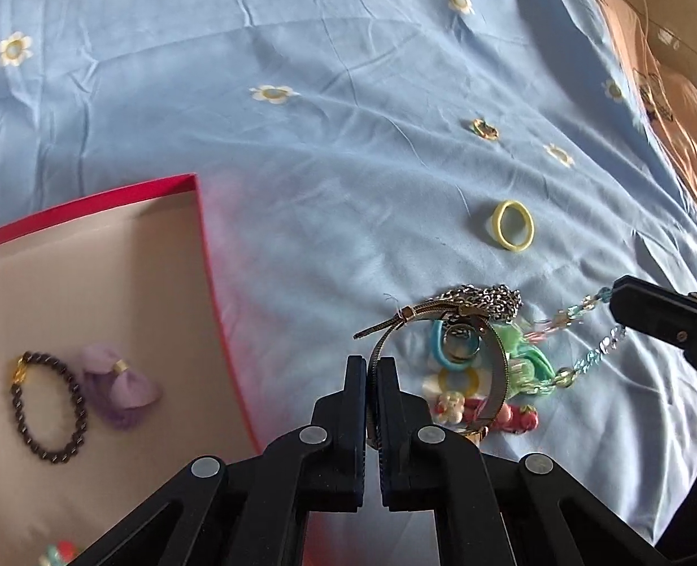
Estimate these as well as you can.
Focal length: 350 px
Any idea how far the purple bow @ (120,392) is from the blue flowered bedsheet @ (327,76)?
346 mm
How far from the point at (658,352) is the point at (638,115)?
494 mm
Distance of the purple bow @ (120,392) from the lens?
139 mm
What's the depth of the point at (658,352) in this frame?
199 mm
